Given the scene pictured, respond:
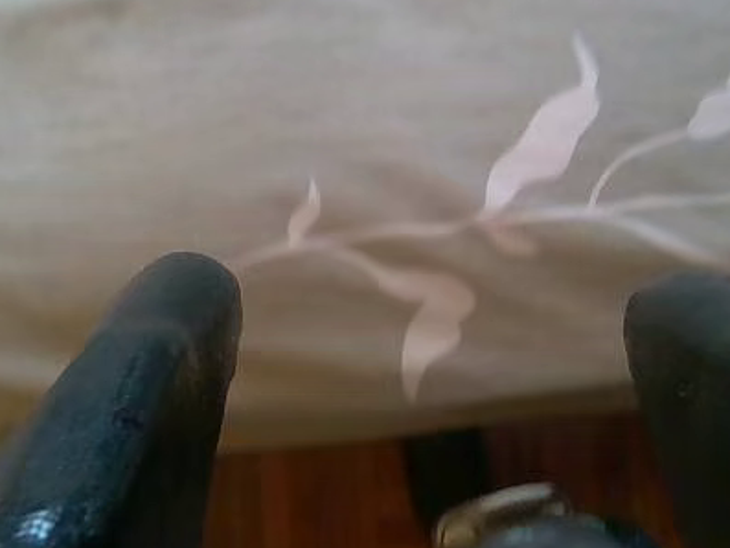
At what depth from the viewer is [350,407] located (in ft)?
0.94

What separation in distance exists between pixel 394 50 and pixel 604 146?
80mm

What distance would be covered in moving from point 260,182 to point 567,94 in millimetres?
111

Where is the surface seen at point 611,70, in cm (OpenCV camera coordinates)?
(8.5, -7.1, 25.5)

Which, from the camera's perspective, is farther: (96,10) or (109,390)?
(96,10)

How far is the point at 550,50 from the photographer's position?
0.843ft

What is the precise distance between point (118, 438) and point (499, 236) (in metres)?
0.21

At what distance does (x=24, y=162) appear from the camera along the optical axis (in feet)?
0.86

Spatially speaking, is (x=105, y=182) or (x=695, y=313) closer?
(x=695, y=313)

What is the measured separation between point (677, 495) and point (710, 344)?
0.02m

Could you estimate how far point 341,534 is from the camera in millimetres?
694

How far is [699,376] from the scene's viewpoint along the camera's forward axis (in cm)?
8.0

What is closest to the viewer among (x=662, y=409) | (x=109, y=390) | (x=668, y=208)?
(x=109, y=390)

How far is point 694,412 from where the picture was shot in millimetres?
83

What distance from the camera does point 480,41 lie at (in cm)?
25.9

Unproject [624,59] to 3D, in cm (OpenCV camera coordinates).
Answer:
(9.0, -7.5, 25.5)

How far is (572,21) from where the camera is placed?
25.7 cm

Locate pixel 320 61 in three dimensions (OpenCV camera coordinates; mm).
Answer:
(-16, -75, 261)

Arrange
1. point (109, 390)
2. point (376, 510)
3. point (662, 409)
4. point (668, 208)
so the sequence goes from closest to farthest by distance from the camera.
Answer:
point (109, 390) < point (662, 409) < point (668, 208) < point (376, 510)

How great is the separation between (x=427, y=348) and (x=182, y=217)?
9.8cm

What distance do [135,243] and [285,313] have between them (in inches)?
2.26

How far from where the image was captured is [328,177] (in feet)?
0.85

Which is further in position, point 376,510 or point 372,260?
point 376,510
